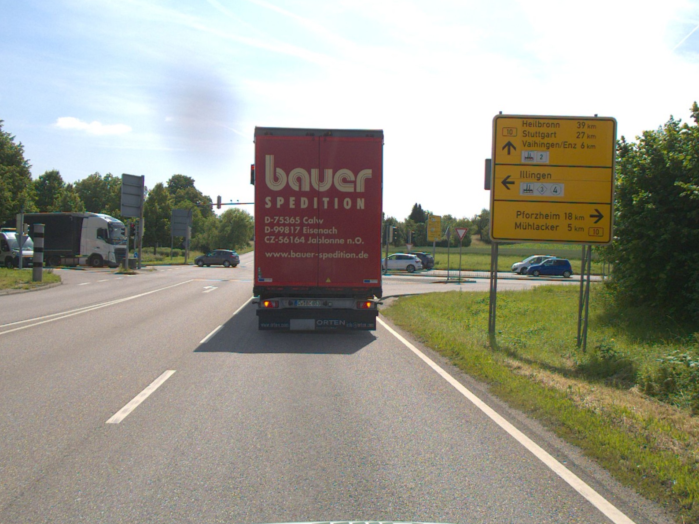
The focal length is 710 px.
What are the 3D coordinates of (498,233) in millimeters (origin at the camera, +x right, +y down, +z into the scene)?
(3081, -554, 14848)

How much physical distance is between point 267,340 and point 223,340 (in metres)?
0.84

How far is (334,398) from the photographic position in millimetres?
7641

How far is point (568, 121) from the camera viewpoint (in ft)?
48.6

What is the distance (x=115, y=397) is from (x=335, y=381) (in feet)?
8.72

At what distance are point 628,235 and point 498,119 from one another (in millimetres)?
4735

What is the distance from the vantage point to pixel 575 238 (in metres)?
14.9

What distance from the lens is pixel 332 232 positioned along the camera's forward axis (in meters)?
14.0

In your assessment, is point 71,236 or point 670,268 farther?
point 71,236

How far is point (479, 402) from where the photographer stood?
25.2 ft

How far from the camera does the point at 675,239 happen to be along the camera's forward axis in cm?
1597

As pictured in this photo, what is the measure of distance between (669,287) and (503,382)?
28.8 feet

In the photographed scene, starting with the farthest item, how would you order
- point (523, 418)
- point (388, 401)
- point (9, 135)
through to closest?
point (9, 135) → point (388, 401) → point (523, 418)

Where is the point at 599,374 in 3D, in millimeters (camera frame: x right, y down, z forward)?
(4360, 1864, 12524)

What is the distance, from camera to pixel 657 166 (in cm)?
1650

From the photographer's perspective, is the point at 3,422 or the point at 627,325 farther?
the point at 627,325

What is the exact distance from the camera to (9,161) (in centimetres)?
4430

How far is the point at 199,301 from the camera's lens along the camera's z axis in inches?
896

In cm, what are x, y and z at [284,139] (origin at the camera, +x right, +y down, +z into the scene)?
(-128, -228, 1385)

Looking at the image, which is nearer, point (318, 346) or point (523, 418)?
point (523, 418)

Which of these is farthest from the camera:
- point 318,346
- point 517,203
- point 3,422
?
point 517,203

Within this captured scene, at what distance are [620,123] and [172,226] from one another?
224 feet

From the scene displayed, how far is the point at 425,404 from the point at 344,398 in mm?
896
